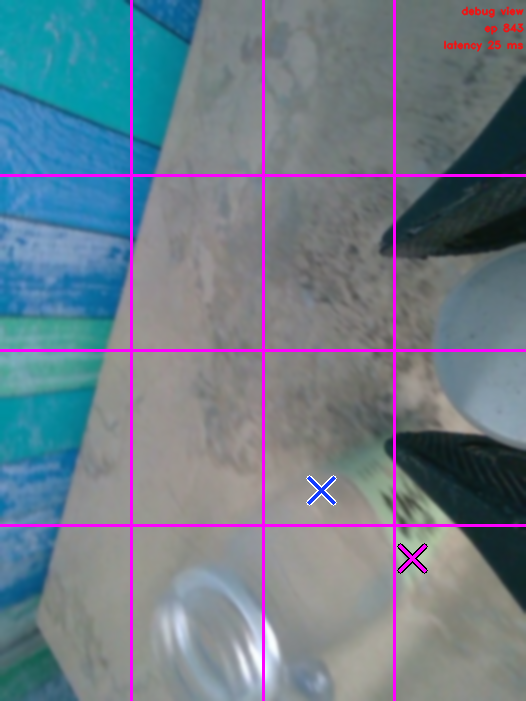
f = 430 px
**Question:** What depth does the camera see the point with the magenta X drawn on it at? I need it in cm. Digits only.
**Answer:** 17.8

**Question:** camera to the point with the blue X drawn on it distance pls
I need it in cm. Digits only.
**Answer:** 32.7

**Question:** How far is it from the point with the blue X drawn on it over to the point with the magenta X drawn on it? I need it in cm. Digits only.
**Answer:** 15.1

